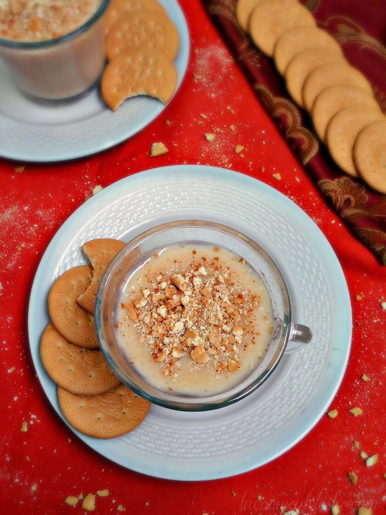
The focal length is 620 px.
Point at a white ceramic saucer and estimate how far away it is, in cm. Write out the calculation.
Location: (308, 304)
Edge pixels: (162, 168), (267, 461)
Apparent size = √((267 - 162)² + (461 - 168)²) = 311 px
Physical size ≈ 21.0 cm
Depth = focal length × physical size / apparent size = 620 × 21.0 / 311 = 41.9 cm
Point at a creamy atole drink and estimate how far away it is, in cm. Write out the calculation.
Location: (194, 319)
Edge pixels: (114, 315), (272, 324)
Apparent size = √((272 - 114)² + (324 - 315)²) = 158 px
Physical size ≈ 10.4 cm
Depth = focal length × physical size / apparent size = 620 × 10.4 / 158 = 40.8 cm
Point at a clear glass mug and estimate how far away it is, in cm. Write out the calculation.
Location: (216, 238)
Edge pixels: (98, 289), (310, 334)
Apparent size = √((310 - 98)² + (334 - 289)²) = 217 px
Physical size ≈ 14.0 cm
Depth = focal length × physical size / apparent size = 620 × 14.0 / 217 = 40.0 cm
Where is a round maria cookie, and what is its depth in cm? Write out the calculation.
Location: (104, 412)
Edge pixels: (60, 409), (147, 413)
Apparent size = √((147 - 60)² + (413 - 409)²) = 87 px
Physical size ≈ 5.6 cm
Depth = focal length × physical size / apparent size = 620 × 5.6 / 87 = 39.9 cm
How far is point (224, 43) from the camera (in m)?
0.49
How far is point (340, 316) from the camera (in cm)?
41.5
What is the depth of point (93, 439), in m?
0.39
